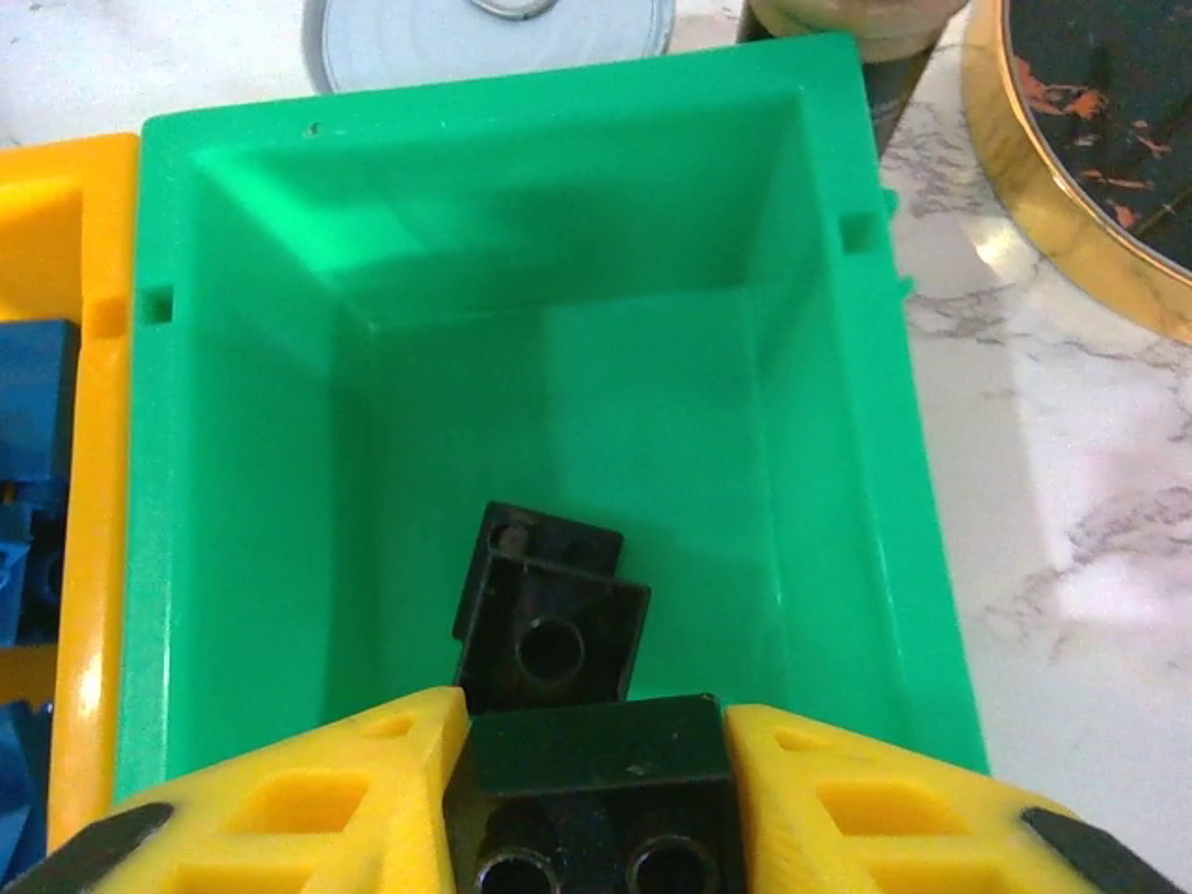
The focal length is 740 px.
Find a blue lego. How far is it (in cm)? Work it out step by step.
Position in the image: (40, 352)
Edges: (39, 321), (39, 641)
Span in the image = 641 - 321 = 320 px
True span ≈ 7.3 cm
Depth = focal length · true span / span in the image = 740 · 7.3 / 320 = 16.9 cm
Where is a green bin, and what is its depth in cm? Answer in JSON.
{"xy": [598, 297], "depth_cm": 18.5}
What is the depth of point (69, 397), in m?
0.166
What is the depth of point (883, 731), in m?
0.106
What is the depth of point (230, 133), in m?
0.119
